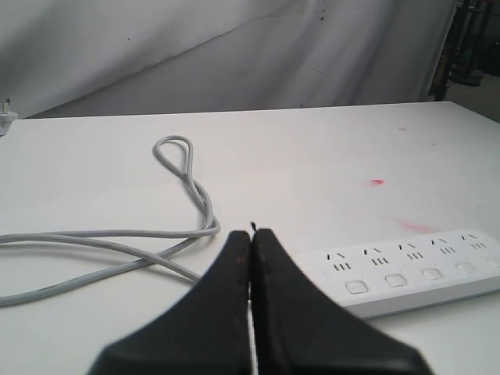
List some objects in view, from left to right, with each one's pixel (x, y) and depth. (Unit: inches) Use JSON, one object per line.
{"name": "gray cable", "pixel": [195, 191], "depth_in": 19.1}
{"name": "white plastic button panel", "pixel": [373, 280], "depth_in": 13.6}

